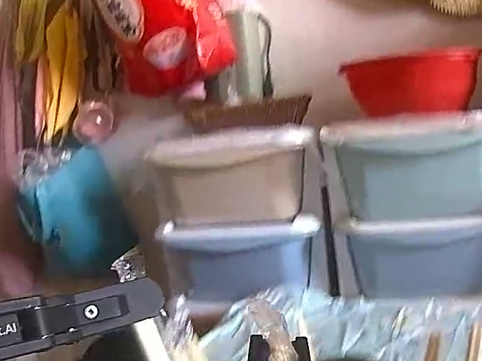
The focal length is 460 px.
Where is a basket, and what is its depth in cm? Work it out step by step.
Location: (287, 111)
Edges: (186, 119), (307, 109)
Apparent span = √((307 − 186)² + (119 − 109)²) = 121 px
Physical span ≈ 24.2 cm
Depth = focal length × physical span / apparent span = 460 × 24.2 / 121 = 92.0 cm
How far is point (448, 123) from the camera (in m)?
0.691
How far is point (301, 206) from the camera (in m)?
0.880
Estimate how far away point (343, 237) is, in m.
0.860
